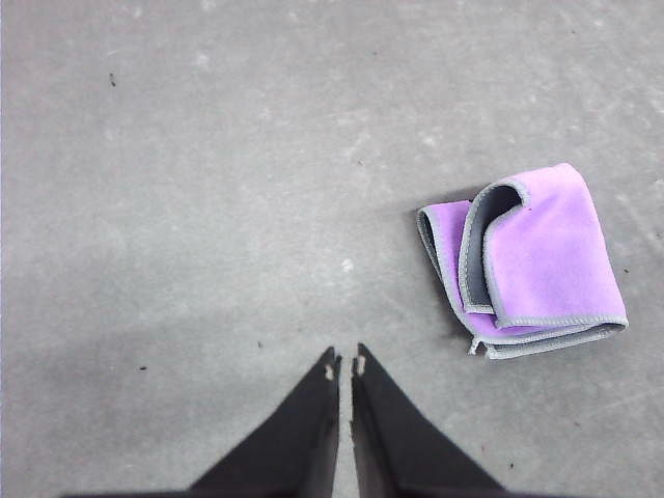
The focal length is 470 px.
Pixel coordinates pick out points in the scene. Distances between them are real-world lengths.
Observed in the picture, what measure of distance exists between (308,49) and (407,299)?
26.3 centimetres

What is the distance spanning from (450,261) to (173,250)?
201 millimetres

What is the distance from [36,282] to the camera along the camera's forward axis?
31.8 centimetres

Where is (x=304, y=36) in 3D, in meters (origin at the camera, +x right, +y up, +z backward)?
(-0.040, 0.205, -0.458)

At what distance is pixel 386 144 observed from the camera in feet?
1.349

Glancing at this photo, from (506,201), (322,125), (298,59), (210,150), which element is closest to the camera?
(506,201)

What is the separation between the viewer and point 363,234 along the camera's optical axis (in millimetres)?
367

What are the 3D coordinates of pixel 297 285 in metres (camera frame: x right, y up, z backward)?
(-0.035, -0.027, -0.341)

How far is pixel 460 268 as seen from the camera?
0.341m

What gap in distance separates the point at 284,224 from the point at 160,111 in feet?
0.485

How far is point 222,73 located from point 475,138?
0.235m

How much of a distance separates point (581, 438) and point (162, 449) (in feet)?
0.886

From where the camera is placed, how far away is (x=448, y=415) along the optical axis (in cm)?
31.3

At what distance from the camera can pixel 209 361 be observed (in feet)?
1.014

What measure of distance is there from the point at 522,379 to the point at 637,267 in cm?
14.7

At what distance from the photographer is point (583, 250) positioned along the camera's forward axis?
13.75 inches

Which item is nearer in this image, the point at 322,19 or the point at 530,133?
the point at 530,133

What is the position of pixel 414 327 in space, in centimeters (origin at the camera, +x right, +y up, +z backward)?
(5.0, -5.7, -33.8)

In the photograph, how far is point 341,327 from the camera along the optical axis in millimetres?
331

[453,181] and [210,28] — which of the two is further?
[210,28]

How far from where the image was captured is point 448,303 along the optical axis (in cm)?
35.0

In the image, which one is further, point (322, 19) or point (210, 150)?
point (322, 19)

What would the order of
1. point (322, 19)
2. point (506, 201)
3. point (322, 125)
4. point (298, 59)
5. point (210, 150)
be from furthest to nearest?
point (322, 19) > point (298, 59) > point (322, 125) > point (210, 150) > point (506, 201)
